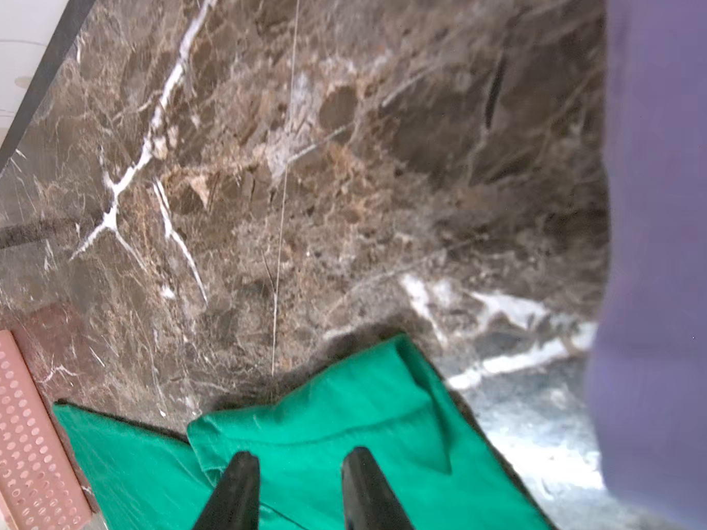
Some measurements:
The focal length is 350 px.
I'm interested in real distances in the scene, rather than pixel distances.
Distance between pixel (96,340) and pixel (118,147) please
19.4 centimetres

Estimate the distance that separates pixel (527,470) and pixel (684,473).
7.2 centimetres

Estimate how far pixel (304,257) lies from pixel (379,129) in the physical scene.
5.7 centimetres

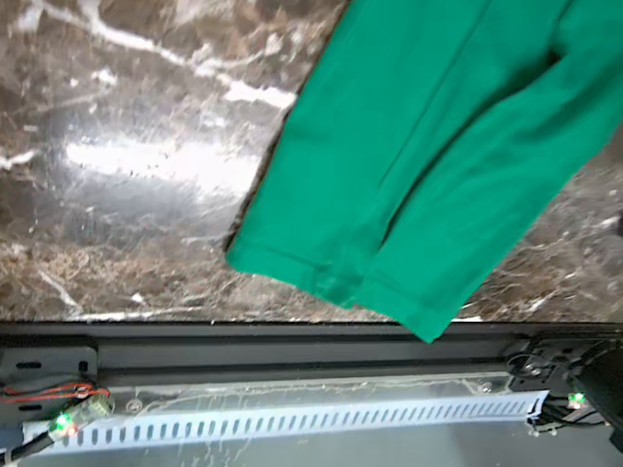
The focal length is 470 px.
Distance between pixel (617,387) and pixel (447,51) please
38.3 centimetres

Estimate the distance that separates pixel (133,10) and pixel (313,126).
11.9 centimetres

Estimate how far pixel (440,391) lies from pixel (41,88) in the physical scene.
42.6 centimetres

